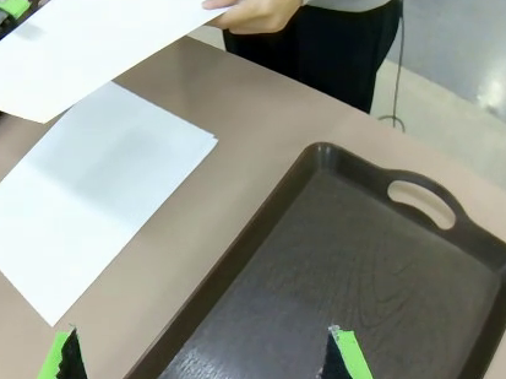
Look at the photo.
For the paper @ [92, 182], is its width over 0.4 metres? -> nope
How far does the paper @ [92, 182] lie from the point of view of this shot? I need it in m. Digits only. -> 0.542
